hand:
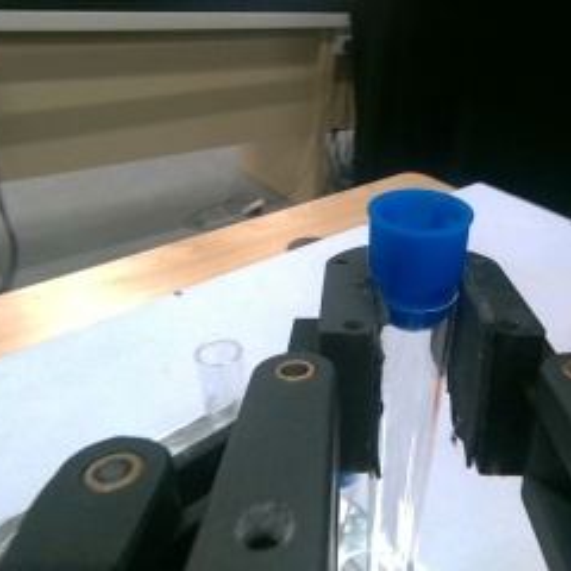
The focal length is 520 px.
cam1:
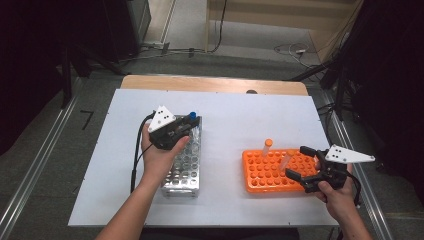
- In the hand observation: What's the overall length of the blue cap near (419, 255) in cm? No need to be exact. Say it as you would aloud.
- Three centimetres
